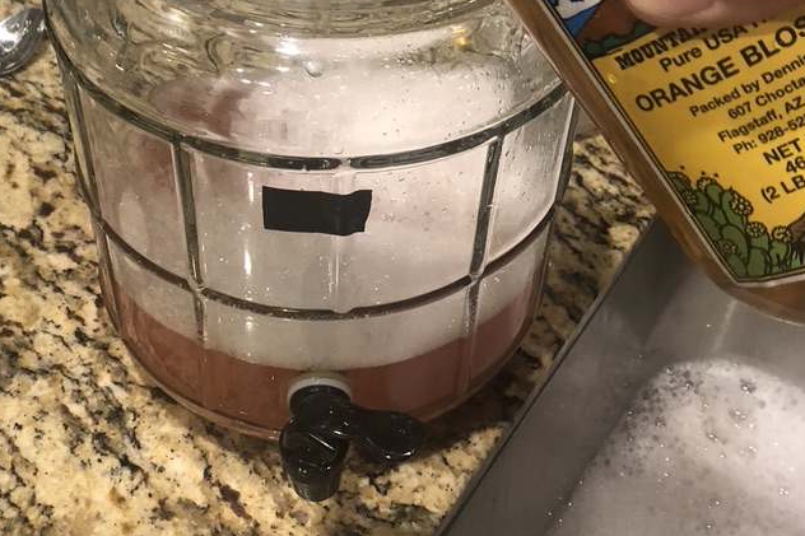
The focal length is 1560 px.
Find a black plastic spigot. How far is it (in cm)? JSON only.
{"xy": [336, 436], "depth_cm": 49.5}
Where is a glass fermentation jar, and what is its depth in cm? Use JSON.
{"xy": [296, 65], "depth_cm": 51.4}
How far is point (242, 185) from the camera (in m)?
0.53
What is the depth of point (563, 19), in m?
0.43
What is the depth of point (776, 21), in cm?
42.3
